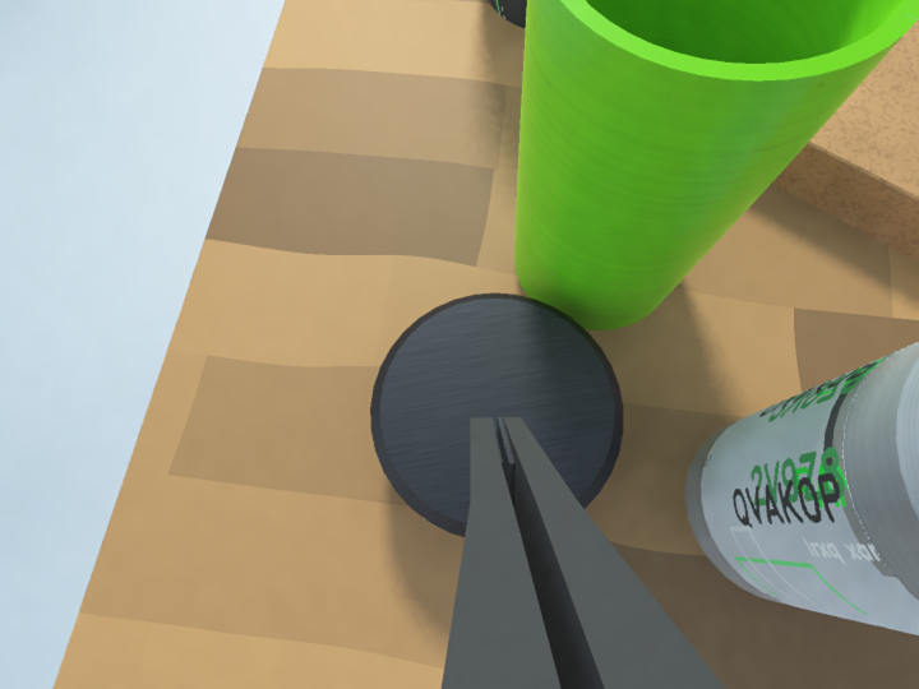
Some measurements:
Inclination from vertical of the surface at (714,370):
90°
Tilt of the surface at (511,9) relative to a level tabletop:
77°
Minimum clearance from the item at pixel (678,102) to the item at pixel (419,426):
0.8 cm
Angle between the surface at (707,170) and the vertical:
2°
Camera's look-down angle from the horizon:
70°
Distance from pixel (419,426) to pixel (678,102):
11.6 cm
